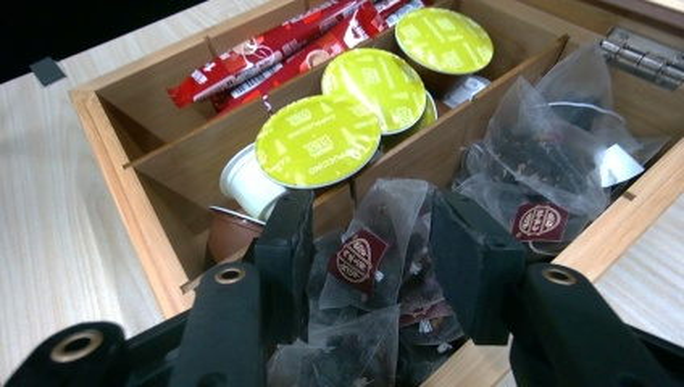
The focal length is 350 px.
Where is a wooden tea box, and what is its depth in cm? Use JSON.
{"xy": [165, 147], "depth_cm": 15.8}
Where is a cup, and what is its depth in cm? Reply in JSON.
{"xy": [246, 184], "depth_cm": 17.2}
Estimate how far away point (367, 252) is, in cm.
11.7
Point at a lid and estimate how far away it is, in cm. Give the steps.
Position in the image: (316, 142)
Edges: (256, 156), (380, 125)
Size in the image = √((380 − 256)² + (156 − 125)²) = 128 px
Physical size ≈ 5.2 cm
Depth = focal length × physical size / size in the image = 350 × 5.2 / 128 = 14.2 cm
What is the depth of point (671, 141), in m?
0.15
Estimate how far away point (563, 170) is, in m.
0.14
